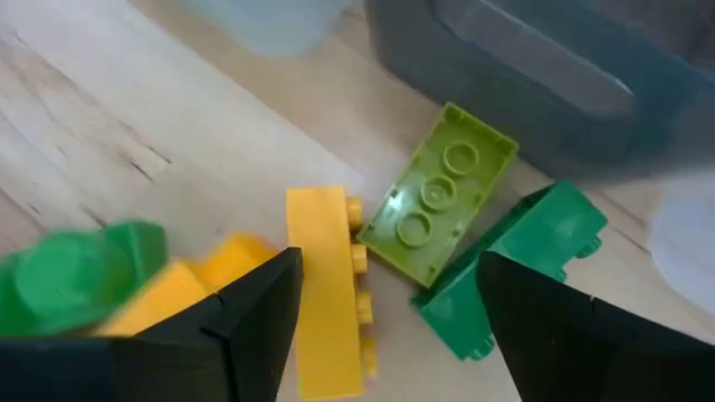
Question: The yellow brick near <325, 293>: which way does the light green brick near <444, 192> have to move to get there, right or left?
(1) left
(2) right
Answer: (1) left

Question: How should the gripper move sideways to line up with the darker green brick near <527, 241>: to the left or to the right?
(1) left
(2) right
Answer: (2) right

Question: As seen in the frame, should the yellow brick near <325, 293> be carried up or down to reach the light green brick near <444, 192>?
(1) up
(2) down
Answer: (1) up

